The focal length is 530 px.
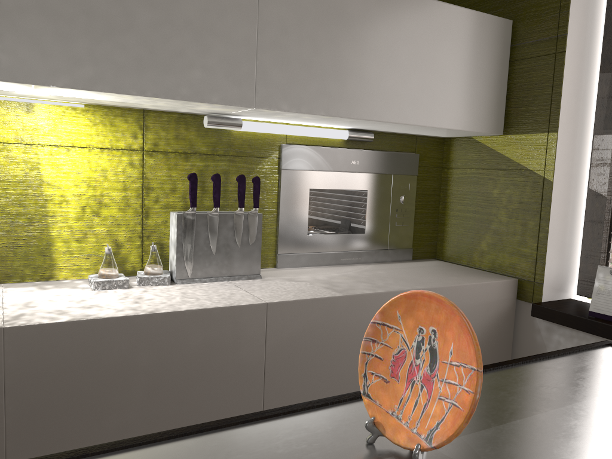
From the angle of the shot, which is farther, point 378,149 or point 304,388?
point 378,149

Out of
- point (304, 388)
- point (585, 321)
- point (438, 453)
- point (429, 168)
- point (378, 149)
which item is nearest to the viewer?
point (438, 453)

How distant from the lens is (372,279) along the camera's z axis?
1884mm

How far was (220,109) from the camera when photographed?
5.30 feet

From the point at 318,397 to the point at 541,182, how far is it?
1.12 meters

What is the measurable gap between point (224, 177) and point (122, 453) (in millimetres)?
1344

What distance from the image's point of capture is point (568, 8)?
184cm

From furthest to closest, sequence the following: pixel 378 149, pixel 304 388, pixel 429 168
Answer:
pixel 429 168
pixel 378 149
pixel 304 388

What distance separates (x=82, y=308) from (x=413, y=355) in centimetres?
100

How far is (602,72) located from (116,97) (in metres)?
1.65

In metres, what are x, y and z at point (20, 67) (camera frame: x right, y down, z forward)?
(-0.67, -0.38, 1.24)

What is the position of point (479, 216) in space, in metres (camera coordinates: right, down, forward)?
(0.72, -0.05, 2.20)

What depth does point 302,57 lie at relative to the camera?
1.60 meters

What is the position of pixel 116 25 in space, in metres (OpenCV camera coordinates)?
(-0.48, -0.51, 1.33)

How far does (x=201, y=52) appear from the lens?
1.44 metres

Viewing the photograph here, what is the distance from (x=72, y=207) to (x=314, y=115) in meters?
0.80

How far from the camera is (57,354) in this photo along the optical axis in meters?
1.23

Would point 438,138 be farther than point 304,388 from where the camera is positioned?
Yes

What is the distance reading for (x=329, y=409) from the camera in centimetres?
74

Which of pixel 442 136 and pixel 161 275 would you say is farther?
pixel 442 136

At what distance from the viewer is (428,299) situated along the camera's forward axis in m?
0.63

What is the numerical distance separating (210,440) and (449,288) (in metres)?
1.35

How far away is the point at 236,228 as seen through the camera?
69.0 inches
